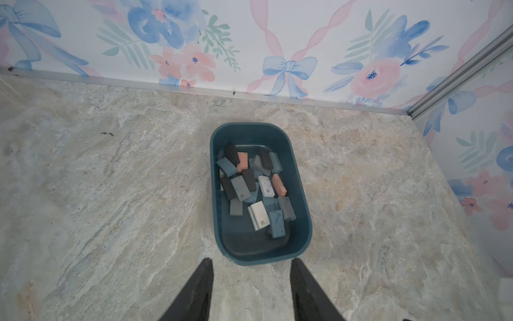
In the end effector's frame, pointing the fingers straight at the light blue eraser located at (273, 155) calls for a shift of 46 mm right and 81 mm down.
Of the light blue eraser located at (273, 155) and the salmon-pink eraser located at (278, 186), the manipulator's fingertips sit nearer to the salmon-pink eraser.
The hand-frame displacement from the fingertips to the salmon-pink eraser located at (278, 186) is 53 mm right, 117 mm down and 244 mm forward.
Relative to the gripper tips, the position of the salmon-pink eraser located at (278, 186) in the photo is higher.
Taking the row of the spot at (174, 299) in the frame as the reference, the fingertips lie above it.
